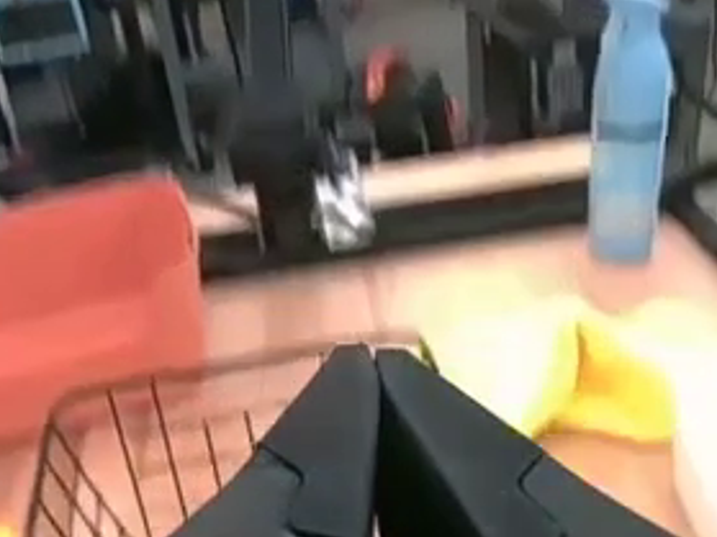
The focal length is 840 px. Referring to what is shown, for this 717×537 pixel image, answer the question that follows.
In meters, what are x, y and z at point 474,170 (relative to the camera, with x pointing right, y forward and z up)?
(0.123, 0.911, 0.106)

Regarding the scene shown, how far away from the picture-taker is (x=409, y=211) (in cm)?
83.7

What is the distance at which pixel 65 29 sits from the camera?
8.333ft

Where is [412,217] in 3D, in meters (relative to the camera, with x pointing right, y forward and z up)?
(0.051, 0.827, 0.051)

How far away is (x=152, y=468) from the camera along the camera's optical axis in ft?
1.932

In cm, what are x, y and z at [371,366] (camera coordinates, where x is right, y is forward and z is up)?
(0.1, 9.8, -1.1)

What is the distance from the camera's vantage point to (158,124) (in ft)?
8.991

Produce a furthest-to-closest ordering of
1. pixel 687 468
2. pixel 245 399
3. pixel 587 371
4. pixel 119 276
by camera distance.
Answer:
pixel 119 276
pixel 245 399
pixel 587 371
pixel 687 468

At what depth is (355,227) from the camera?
79.6 centimetres

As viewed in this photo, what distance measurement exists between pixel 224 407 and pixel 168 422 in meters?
0.044

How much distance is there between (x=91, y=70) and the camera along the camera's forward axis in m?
2.624

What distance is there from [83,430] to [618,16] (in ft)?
1.690

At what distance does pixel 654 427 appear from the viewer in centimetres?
56.7

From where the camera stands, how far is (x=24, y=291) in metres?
0.705

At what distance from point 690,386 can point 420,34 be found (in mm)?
3153

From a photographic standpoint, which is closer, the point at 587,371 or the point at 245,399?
the point at 587,371

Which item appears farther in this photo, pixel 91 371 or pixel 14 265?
pixel 14 265

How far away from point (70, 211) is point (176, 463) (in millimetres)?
236

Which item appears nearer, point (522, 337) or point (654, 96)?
point (522, 337)

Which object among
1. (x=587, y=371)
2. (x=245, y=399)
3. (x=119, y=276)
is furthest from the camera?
(x=119, y=276)

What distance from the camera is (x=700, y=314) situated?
678 mm

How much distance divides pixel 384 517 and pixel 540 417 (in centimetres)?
49.6

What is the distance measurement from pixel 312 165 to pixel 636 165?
277 mm
